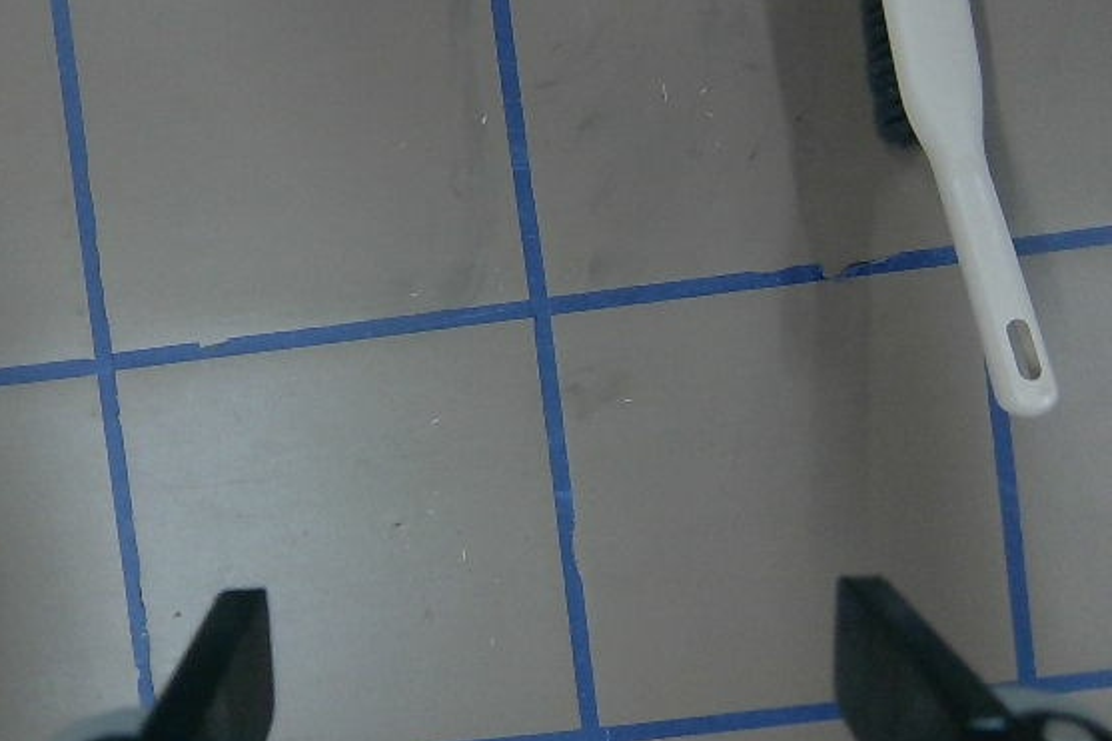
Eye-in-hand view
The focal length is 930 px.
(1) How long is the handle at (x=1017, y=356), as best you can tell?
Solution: Around 0.119 metres, longest side.
